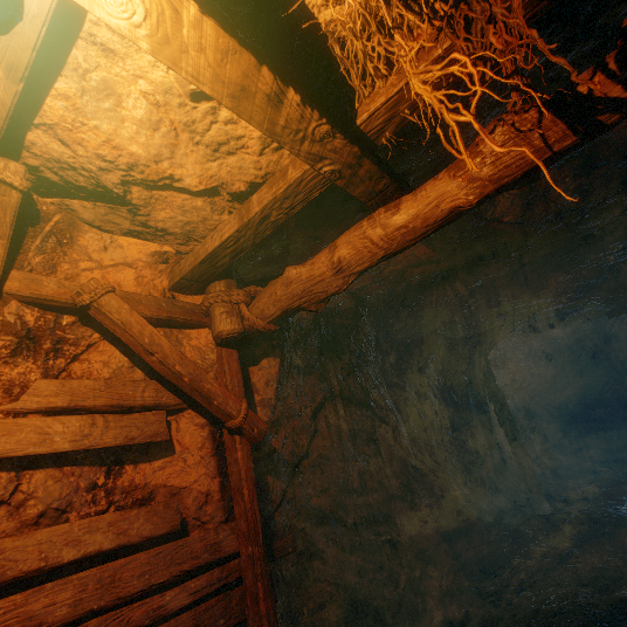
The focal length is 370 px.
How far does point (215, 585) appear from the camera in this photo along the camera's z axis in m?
2.90

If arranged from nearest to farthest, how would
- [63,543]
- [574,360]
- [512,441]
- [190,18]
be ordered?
[190,18] < [63,543] < [512,441] < [574,360]

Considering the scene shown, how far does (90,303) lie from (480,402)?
9.95m

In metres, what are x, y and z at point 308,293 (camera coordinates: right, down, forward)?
(-0.05, -0.17, 3.25)

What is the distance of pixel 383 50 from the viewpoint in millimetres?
2100

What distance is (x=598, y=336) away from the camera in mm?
12544

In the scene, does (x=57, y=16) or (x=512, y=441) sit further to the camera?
(x=512, y=441)

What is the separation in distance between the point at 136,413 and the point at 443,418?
713cm

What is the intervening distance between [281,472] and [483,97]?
4.00 m

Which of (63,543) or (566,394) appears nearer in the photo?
(63,543)

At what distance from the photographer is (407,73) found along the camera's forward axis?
5.22ft

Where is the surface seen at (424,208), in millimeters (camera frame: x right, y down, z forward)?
(752, -707, 2577)

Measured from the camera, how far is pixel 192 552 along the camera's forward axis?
2.88 metres

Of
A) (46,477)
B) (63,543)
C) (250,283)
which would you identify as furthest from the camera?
(250,283)

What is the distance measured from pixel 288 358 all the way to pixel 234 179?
260cm

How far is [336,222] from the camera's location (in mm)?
3823

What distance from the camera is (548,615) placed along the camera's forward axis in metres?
4.17

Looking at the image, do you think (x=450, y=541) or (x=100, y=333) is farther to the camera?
(x=450, y=541)

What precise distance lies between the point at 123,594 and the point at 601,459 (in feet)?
49.8

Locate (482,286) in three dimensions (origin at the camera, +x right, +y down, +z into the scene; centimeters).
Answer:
(300, -48, 666)

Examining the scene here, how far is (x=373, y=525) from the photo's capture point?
514 centimetres

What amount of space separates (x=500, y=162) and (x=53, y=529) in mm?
3593

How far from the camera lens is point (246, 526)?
121 inches
